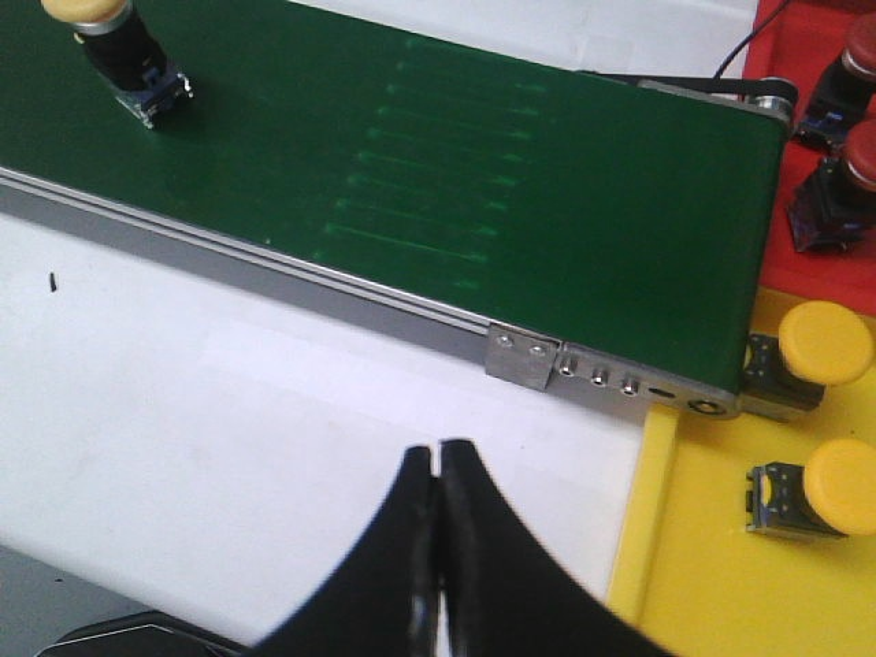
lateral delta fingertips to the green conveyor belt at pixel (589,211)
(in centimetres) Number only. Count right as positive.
7
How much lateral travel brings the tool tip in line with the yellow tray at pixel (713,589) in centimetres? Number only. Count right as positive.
13
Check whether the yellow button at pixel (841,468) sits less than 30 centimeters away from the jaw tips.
Yes
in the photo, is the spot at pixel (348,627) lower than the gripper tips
Yes
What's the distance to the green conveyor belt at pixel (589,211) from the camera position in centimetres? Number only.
33
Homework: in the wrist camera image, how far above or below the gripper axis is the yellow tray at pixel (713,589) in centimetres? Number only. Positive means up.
-16
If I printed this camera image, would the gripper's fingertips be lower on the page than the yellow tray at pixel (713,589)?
No
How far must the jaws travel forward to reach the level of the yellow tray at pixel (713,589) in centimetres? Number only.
16
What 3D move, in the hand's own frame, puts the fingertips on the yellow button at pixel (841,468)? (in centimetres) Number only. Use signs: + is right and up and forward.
(16, -8, 13)
